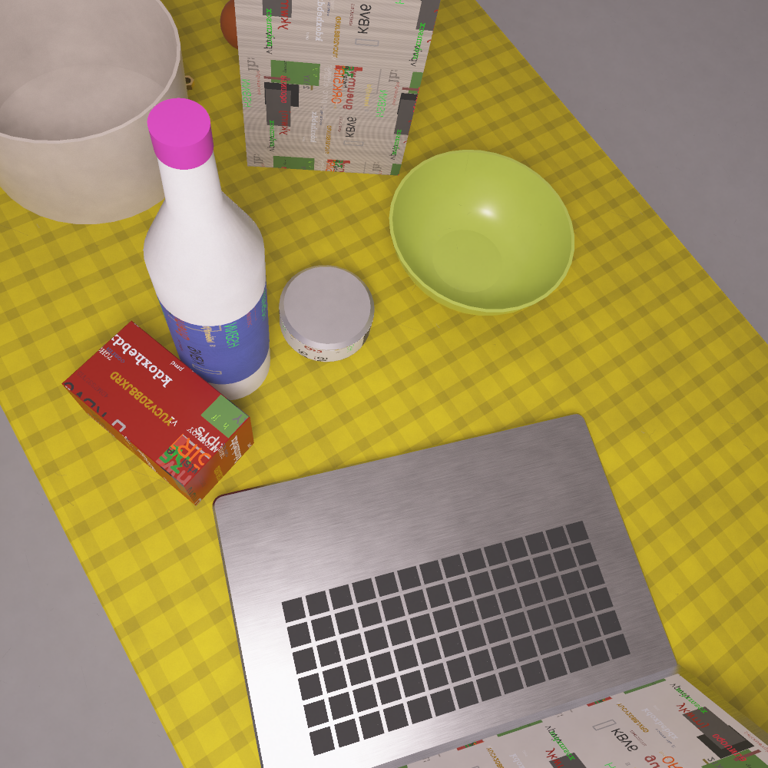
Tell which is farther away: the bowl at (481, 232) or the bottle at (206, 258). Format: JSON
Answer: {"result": "bowl"}
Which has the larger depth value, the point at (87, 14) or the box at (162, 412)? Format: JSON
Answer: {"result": "point at (87, 14)"}
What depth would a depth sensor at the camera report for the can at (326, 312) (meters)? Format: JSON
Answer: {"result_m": 0.605}
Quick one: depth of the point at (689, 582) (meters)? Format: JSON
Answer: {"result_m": 0.597}
